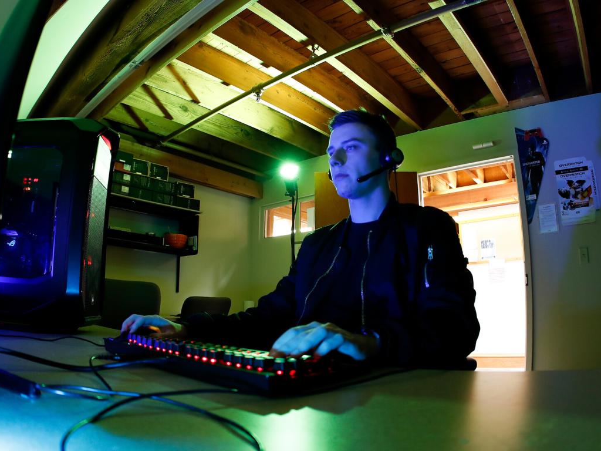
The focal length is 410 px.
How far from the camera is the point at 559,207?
141 inches

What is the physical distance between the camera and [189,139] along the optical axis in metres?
4.72

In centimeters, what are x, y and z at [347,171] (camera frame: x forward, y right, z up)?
(131, 14, 17)

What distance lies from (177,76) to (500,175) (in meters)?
4.72

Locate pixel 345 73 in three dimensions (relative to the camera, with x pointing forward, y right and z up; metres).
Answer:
(3.39, 0.36, 1.25)

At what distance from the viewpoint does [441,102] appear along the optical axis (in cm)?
430

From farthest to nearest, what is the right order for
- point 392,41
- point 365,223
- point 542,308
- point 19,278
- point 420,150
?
point 420,150 > point 542,308 > point 392,41 > point 365,223 > point 19,278

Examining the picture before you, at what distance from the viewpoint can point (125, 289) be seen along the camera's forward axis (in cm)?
203

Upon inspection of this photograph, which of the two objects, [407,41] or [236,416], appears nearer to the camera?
[236,416]

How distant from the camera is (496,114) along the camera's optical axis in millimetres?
3972

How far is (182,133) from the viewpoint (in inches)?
176

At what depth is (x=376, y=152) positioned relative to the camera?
53.4 inches

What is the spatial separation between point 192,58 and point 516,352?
210 inches

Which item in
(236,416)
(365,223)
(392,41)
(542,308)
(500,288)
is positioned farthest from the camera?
(500,288)

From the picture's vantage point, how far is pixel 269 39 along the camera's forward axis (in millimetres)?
3132

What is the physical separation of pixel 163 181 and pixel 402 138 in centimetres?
261

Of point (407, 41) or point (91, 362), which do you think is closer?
point (91, 362)

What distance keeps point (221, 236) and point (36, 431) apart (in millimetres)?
5155

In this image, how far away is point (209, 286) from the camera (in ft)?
16.7

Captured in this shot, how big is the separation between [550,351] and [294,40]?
10.3ft

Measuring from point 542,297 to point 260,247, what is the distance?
3.18m

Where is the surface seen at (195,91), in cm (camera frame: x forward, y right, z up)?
(363, -97, 122)

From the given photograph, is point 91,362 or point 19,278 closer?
point 91,362
